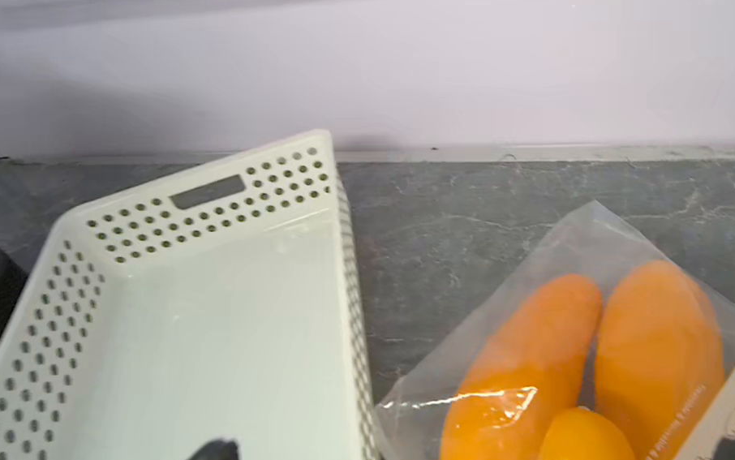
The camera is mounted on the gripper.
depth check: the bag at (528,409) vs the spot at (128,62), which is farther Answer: It's the spot at (128,62).
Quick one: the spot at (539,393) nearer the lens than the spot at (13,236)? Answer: yes
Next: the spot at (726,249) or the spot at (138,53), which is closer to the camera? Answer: the spot at (726,249)
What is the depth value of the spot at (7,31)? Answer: Approximately 705 mm.
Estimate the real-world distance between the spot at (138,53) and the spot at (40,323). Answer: About 301 mm, straight-line.
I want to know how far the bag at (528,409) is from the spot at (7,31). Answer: approx 715 mm
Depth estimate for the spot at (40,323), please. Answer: The camera is 500 mm from the spot at (40,323).
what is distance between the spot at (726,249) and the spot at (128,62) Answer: That's roughly 654 mm.
